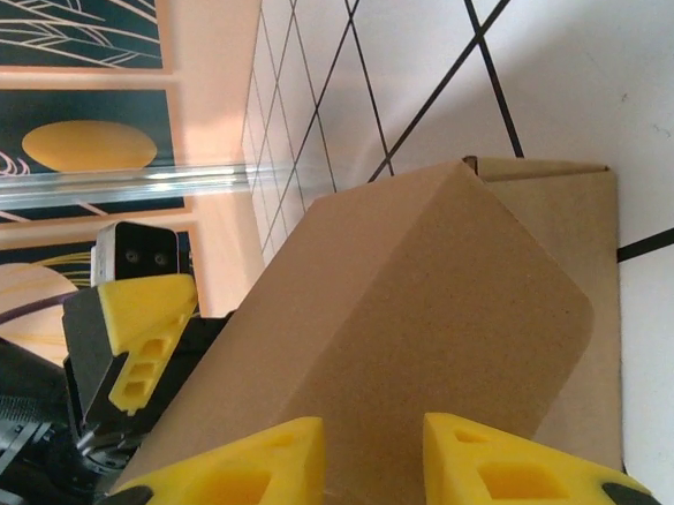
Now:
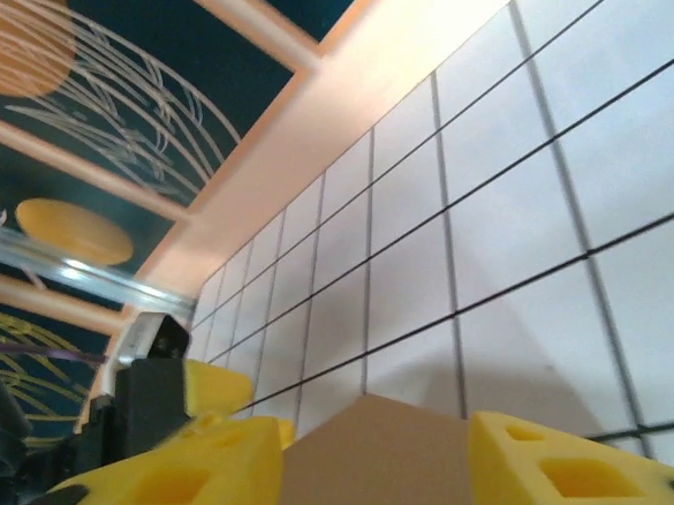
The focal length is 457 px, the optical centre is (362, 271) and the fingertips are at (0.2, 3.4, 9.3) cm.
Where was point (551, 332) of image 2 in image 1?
out of view
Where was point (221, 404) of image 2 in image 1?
[155, 325]
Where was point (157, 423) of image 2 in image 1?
[95, 372]
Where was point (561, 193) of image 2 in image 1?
out of view
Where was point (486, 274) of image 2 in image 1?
out of view
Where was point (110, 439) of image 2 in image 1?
[73, 399]
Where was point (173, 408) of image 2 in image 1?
[104, 351]
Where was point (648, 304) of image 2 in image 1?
out of view
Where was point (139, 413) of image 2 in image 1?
[80, 365]
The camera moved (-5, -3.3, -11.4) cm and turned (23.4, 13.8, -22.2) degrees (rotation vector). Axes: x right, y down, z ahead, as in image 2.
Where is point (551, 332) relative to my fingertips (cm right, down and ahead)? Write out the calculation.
Same point in image 1: out of view, so can't triangulate
Depth by eye ≈ 26.1 cm
Right of the camera = (x - centre x) * depth / focal length = (551 - 362) * 26.1 / 457 = 10.8 cm
Down from the camera = (y - centre y) * depth / focal length = (332 - 271) * 26.1 / 457 = 3.5 cm
Offset = (right, down, depth) - fingertips = (10.8, 3.5, 26.1) - (0.2, 3.4, 9.3) = (10.6, 0.1, 16.8) cm
Between the fingers? no
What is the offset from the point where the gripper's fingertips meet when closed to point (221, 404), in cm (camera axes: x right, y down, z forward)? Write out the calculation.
Same point in image 1: (155, 325)
Lens distortion: small
With the camera's turn undone = (155, 325) rotated by (-23.4, -13.8, 22.2) degrees = (-80, 420)
Parallax in x = -80 - 221 = -301 px
Pixels from centre = -80 - 362 = -442 px
Depth = (focal length * move right - pixels from centre * move ahead) / parallax = (457 * (-5) - (-442) * (-11.4)) / (-301) = (-2285 - 5038.8) / (-301) = -7323.8 / (-301) = 24.3 cm
Right of the camera ≈ -7.6 cm
Down from the camera ≈ 7.2 cm
Offset = (right, down, depth) - fingertips = (-7.6, 7.2, 24.3) - (0.2, 3.4, 9.3) = (-7.8, 3.8, 15.0) cm
Between the fingers? no
